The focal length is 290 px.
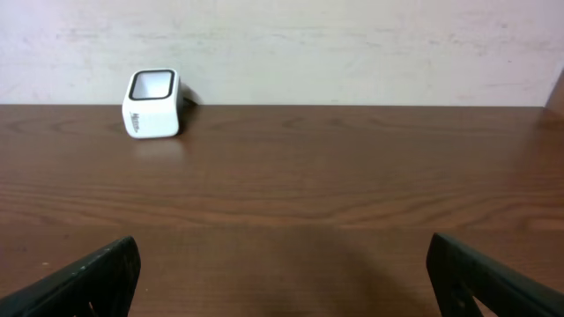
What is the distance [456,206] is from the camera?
34.2 centimetres

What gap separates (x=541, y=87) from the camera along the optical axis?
1.830 ft

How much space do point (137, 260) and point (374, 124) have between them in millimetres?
489

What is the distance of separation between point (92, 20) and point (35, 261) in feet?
1.45

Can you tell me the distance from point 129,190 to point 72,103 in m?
0.39

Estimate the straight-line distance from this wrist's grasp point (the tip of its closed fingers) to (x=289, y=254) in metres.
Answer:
0.20

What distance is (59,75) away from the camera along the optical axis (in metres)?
0.58

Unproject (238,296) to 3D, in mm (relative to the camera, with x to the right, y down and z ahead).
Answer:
(-36, 124, 253)

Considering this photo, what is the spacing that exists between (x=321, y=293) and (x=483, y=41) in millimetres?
543

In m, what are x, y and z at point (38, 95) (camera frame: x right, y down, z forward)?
(-0.521, -0.134, 0.611)

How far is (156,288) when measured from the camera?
0.26 metres

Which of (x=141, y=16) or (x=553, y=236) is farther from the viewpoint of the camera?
(x=141, y=16)

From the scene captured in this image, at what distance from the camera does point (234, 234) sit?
31.2cm

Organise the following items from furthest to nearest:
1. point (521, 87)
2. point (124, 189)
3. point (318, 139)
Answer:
point (521, 87) > point (318, 139) > point (124, 189)

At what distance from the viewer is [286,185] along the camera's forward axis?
38.0 cm

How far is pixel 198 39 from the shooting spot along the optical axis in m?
0.53

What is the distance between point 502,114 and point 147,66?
0.70 metres

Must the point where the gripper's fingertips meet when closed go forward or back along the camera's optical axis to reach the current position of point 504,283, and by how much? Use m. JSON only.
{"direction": "back", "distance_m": 0.031}

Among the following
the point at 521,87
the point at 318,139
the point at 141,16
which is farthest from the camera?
the point at 521,87

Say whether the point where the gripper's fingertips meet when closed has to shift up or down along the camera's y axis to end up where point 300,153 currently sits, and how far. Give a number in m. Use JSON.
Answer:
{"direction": "up", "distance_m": 0.041}

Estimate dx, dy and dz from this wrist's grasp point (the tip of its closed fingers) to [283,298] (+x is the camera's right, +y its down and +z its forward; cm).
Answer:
(0.4, 9.0, 15.5)

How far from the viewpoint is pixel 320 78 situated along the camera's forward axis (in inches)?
22.33

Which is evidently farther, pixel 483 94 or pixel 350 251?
pixel 483 94

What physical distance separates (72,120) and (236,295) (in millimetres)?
514

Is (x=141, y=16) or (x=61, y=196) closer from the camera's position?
(x=61, y=196)

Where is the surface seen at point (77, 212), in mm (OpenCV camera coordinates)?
(-245, 67, 344)

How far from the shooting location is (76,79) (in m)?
0.59
